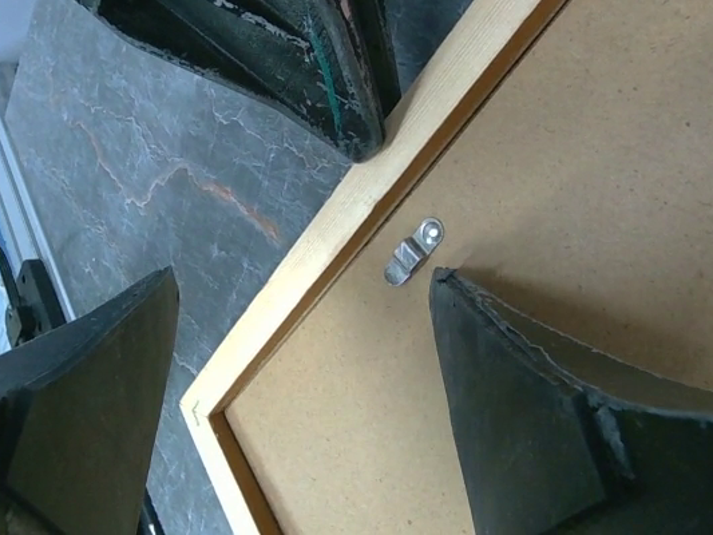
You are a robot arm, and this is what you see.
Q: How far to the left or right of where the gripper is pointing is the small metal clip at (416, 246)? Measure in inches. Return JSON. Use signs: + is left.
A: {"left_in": -1.2}
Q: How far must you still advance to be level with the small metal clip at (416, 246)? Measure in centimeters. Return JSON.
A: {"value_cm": 1.2}
